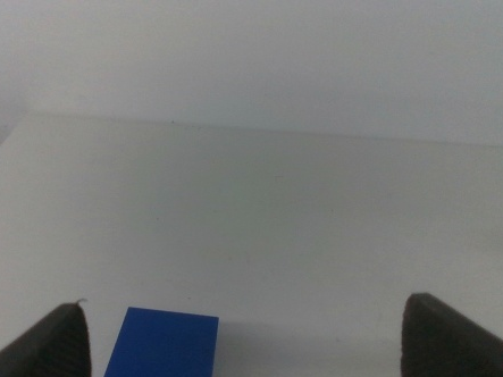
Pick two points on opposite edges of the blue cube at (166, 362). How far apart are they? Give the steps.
Real size ≈ 5.1 cm
Edges: (110, 356), (213, 368)
Size in the image = √((213 - 110)² + (368 - 356)²) = 104 px
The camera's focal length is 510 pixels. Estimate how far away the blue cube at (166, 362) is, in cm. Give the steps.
Distance from the camera = focal length · real size / size in the image = 510 · 5.1 / 104 = 25.0 cm
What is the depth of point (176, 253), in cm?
41.0
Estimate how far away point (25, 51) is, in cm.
58.0
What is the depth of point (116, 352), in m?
0.259
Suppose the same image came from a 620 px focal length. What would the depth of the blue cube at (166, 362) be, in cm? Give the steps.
Distance from the camera = focal length · real size / size in the image = 620 · 5.1 / 104 = 30.4 cm
